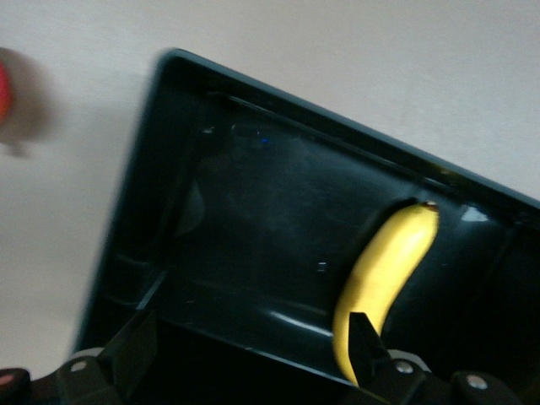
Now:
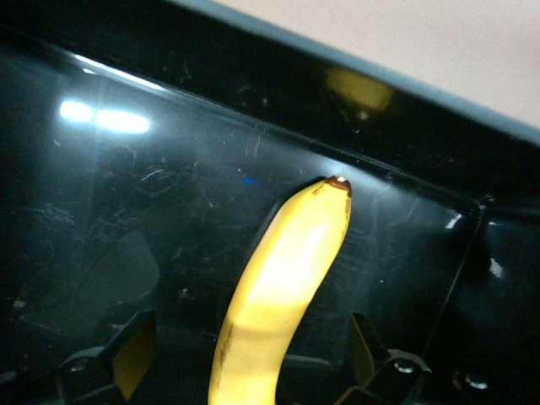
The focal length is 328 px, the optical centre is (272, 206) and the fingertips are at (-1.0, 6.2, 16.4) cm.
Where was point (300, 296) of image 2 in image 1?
[404, 271]
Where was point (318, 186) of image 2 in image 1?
[417, 208]
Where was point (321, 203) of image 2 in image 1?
[420, 220]
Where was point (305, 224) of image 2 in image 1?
[410, 232]
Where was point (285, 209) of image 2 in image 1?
[395, 221]
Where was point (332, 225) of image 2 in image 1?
[425, 232]
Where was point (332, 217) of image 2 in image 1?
[426, 227]
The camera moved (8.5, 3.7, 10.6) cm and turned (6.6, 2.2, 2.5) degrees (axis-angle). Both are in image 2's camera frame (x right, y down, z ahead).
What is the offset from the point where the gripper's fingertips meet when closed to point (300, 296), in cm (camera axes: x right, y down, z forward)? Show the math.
In image 1: (404, 271)
Lens distortion: small
Without the rotation = (404, 271) rotated by (-6.6, -2.2, -2.5) degrees = (397, 304)
Parallax in x = 397 - 300 = 97 px
Pixels from centre = 397 - 272 = 125 px
Depth = (focal length · move right - pixels from centre · move ahead) / parallax = (328 · 8.5 - 125 · 10.6) / 97 = (2788 - 1325) / 97 = 1463 / 97 = 15.1 cm
Right of the camera = (x - centre x) · depth / focal length = (300 - 272) · 15.1 / 328 = 1.3 cm
Down from the camera = (y - centre y) · depth / focal length = (296 - 206) · 15.1 / 328 = 4.1 cm
From the fingertips = (right, down, depth) - fingertips = (1.3, 4.1, 15.1) - (-1.0, 6.2, 16.4) = (2.3, -2.1, -1.3) cm
Between the fingers? no
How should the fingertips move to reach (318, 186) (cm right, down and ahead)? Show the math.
In image 1: (417, 208)
Lens distortion: small
Without the rotation = (417, 208) rotated by (-6.6, -2.2, -2.5) degrees = (404, 240)
Parallax in x = 404 - 318 = 86 px
Pixels from centre = 404 - 272 = 132 px
Depth = (focal length · move right - pixels from centre · move ahead) / parallax = (328 · 8.5 - 132 · 10.6) / 86 = (2788 - 1399.2) / 86 = 1388.8 / 86 = 16.1 cm
Right of the camera = (x - centre x) · depth / focal length = (318 - 272) · 16.1 / 328 = 2.3 cm
Down from the camera = (y - centre y) · depth / focal length = (186 - 206) · 16.1 / 328 = -1.0 cm
From the fingertips = (right, down, depth) - fingertips = (2.3, -1.0, 16.1) - (-1.0, 6.2, 16.4) = (3.3, -7.2, -0.3) cm
Between the fingers? no
